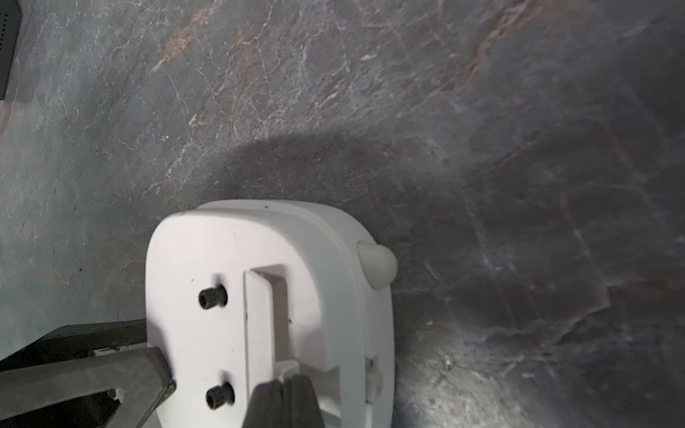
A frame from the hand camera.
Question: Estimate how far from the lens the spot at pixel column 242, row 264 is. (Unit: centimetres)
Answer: Approx. 11.1 centimetres

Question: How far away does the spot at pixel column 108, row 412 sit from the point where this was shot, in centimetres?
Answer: Approx. 13.8 centimetres

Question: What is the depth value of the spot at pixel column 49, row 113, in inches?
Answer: Approx. 10.9 inches

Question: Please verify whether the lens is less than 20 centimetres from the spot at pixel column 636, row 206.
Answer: Yep

